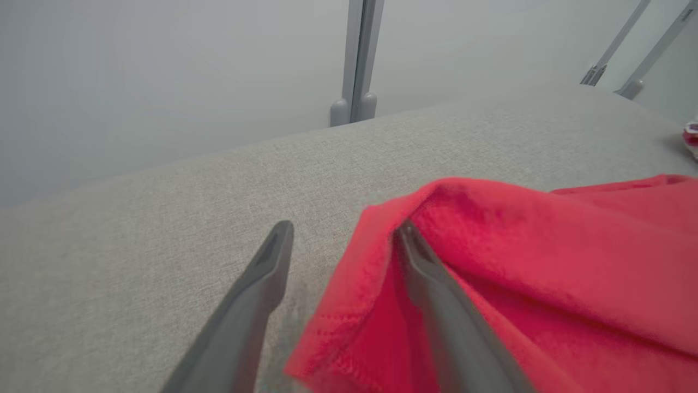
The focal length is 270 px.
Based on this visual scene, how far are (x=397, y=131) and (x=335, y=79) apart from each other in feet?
1.03

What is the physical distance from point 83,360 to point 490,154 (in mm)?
328

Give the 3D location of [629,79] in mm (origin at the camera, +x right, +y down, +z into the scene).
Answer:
(991, -457, 882)

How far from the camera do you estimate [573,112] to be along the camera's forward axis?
0.35 meters

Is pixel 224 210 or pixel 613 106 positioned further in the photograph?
pixel 613 106

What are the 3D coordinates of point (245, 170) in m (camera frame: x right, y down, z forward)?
(-0.089, -0.034, 0.232)

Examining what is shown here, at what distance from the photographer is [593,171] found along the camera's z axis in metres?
0.25

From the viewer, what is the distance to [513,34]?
654 millimetres

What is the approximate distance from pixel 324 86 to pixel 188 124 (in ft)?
0.85

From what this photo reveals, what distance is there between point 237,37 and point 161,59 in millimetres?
113

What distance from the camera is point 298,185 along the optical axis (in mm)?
218

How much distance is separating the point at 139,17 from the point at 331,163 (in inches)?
13.34

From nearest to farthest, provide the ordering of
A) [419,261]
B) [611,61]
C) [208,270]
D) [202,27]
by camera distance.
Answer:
1. [419,261]
2. [208,270]
3. [202,27]
4. [611,61]

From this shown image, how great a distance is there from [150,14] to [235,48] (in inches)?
4.43

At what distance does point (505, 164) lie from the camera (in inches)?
9.79

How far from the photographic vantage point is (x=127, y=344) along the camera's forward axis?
0.13m

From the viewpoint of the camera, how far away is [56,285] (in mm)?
149

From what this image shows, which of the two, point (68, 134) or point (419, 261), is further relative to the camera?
point (68, 134)

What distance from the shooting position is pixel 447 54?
61.4 cm

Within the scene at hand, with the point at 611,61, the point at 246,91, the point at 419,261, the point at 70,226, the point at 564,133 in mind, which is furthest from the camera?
the point at 611,61

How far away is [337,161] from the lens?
0.24 metres

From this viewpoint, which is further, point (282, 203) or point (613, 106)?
point (613, 106)

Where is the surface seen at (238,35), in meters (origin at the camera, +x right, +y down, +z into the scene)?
(-0.167, -0.264, 0.398)
